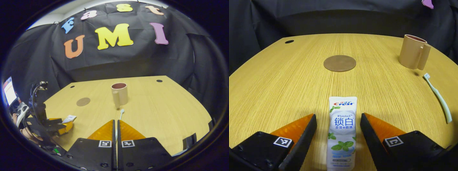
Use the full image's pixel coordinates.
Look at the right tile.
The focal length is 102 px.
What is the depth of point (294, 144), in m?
0.07
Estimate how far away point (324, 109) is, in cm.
14.9
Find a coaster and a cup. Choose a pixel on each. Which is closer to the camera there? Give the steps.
Coaster: pixel (340, 63), depth ≈ 26.1 cm
Cup: pixel (413, 56), depth ≈ 20.8 cm
Comparison: 20.8 < 26.1
Closer to the camera: cup
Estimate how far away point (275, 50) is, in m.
0.37
